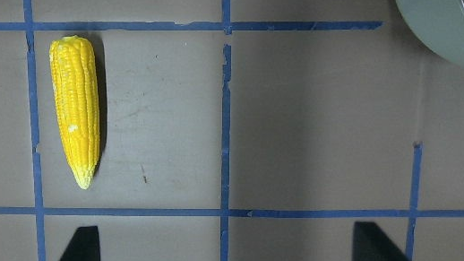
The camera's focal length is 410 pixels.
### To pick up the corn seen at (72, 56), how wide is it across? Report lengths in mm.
49 millimeters

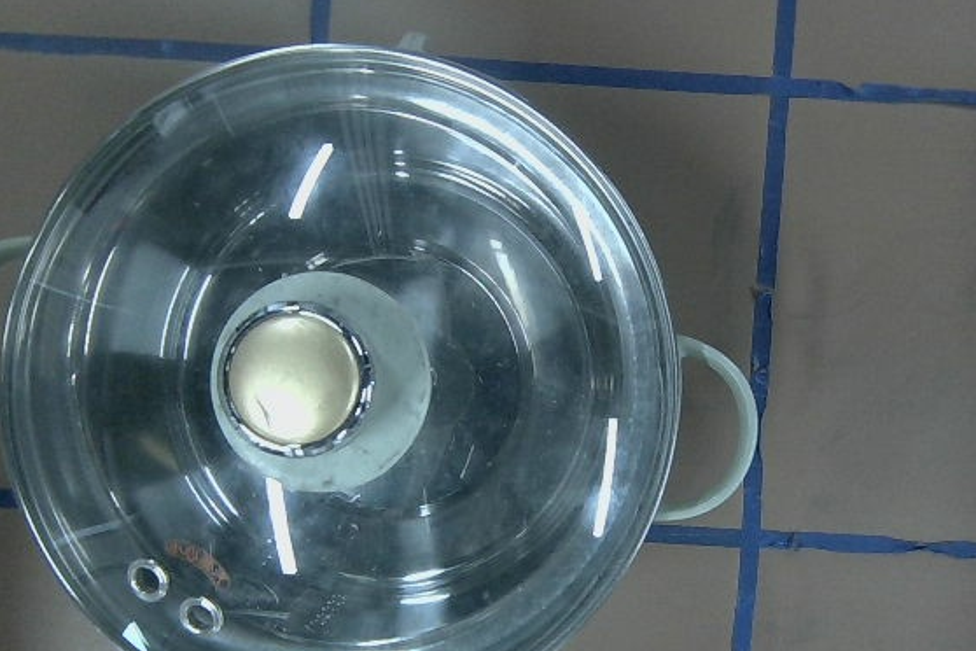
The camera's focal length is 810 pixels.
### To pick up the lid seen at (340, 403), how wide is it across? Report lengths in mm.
242 millimeters

